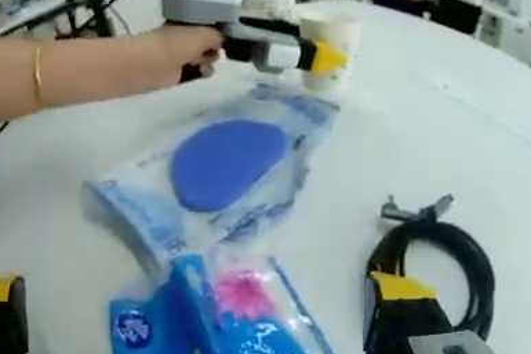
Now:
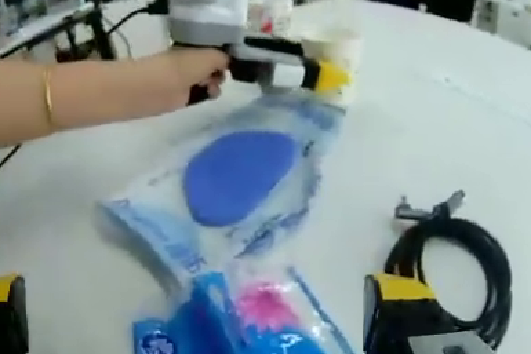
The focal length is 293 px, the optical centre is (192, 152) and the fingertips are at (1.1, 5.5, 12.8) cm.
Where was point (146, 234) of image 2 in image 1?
[129, 215]
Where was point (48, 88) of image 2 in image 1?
[38, 63]
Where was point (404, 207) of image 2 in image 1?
[391, 206]
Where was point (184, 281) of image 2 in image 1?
[163, 262]
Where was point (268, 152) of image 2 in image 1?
[257, 142]
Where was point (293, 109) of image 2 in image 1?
[286, 102]
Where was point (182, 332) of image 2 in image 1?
[159, 314]
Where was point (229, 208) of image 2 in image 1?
[215, 195]
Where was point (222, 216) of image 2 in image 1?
[208, 202]
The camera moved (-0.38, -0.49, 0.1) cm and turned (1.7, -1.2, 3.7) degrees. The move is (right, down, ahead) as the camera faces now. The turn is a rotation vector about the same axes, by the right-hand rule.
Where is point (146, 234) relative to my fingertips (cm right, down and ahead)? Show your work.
In image 1: (129, 215)
Lens distortion: small
With the camera's turn undone = (129, 215) rotated by (-1.7, 1.2, -3.7) degrees = (139, 228)
Shift in x = 139 - 146 = -7 px, too small to triangulate
Depth ≈ 18.4 cm
Right of the camera ≈ -3.0 cm
Down from the camera ≈ 5.4 cm
Offset = (right, down, depth) - fingertips = (-3.0, 5.4, 18.4) - (1.1, 5.5, 12.8) = (-4.1, -0.1, 5.6) cm
Would closing now pinch that exact spot? no
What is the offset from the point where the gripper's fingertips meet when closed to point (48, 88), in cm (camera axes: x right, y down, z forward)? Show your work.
In image 1: (38, 63)
Lens distortion: too large to triangulate
Depth ≈ 20.2 cm
Right of the camera ≈ -11.0 cm
Down from the camera ≈ -4.9 cm
Offset = (right, down, depth) - fingertips = (-11.0, -4.9, 20.2) - (1.1, 5.5, 12.8) = (-12.1, -10.4, 7.4) cm
Would closing now pinch that exact spot? no
